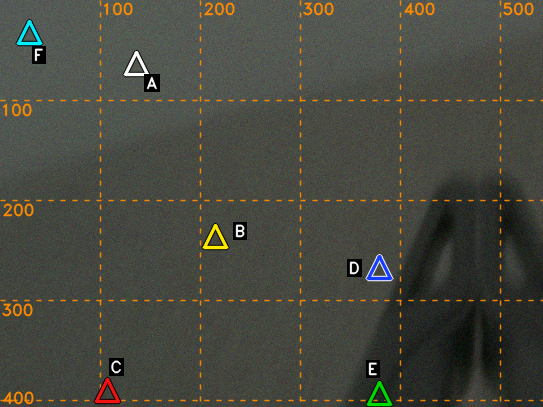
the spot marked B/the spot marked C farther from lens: the spot marked B
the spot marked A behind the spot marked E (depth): 27.9 inches
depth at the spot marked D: 11.6 inches
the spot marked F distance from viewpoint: 31.5 inches
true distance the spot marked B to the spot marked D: 4.5 inches
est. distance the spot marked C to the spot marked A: 20.3 inches
